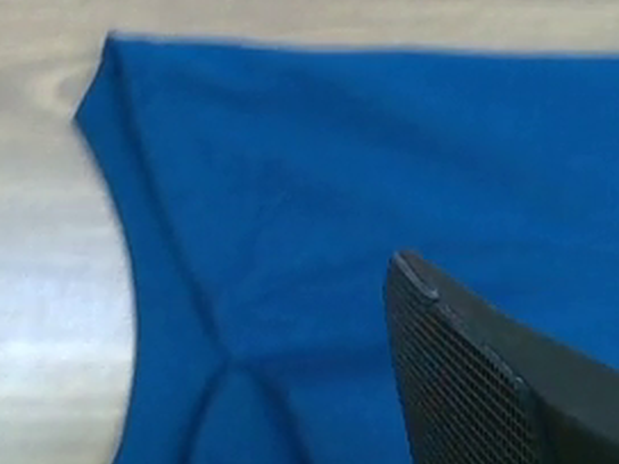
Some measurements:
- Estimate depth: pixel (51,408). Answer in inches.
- Around 11.7 inches.
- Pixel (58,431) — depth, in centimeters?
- Roughly 29.6 centimeters.
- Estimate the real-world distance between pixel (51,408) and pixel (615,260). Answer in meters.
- They're about 0.204 meters apart.
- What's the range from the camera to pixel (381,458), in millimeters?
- 305 millimeters, roughly.
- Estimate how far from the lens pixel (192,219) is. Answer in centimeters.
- 31.0 centimeters, roughly.
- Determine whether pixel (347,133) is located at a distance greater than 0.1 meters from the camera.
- Yes.
